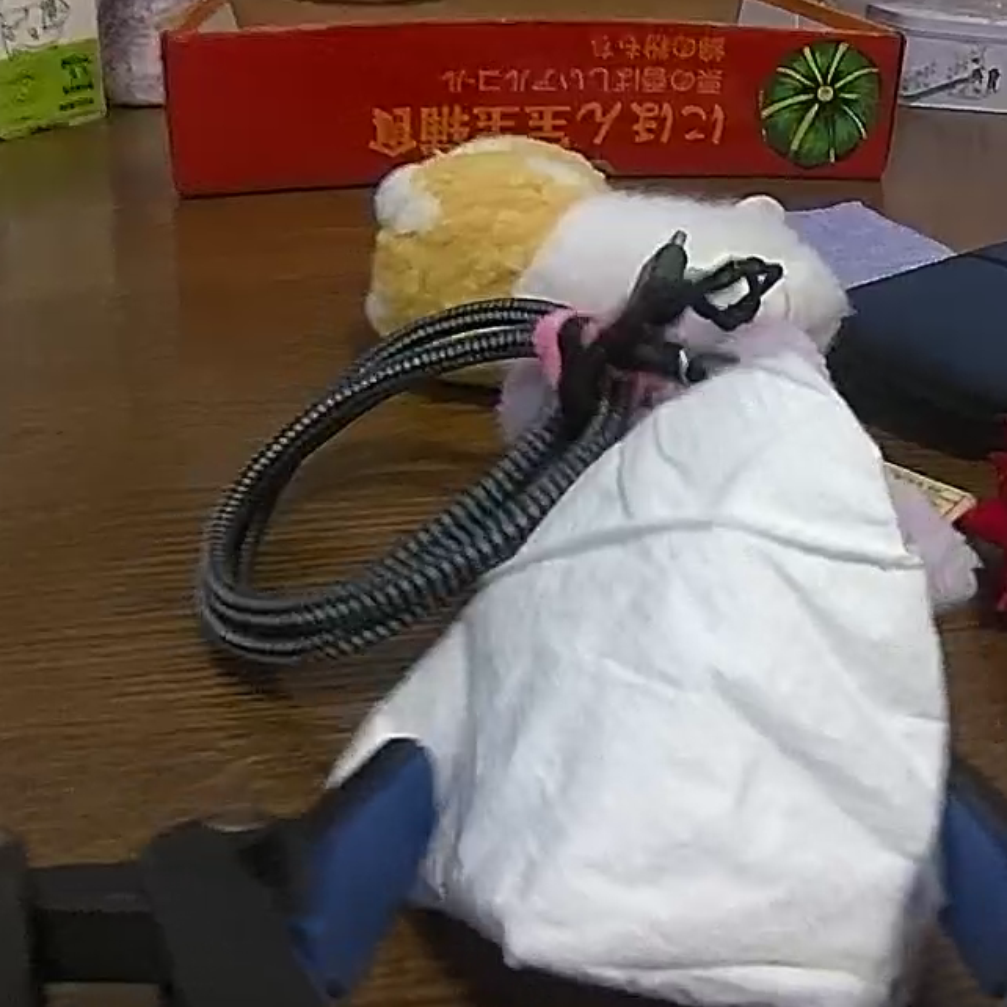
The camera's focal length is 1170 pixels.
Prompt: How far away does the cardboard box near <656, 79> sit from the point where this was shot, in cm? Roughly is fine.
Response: I'd say 48 centimetres.

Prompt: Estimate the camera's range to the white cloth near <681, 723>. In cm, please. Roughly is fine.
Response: Approximately 12 centimetres.

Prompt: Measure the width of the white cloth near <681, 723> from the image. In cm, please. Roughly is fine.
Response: Maybe 6 centimetres.

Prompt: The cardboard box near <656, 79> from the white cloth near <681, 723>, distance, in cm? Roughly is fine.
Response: ~40 centimetres

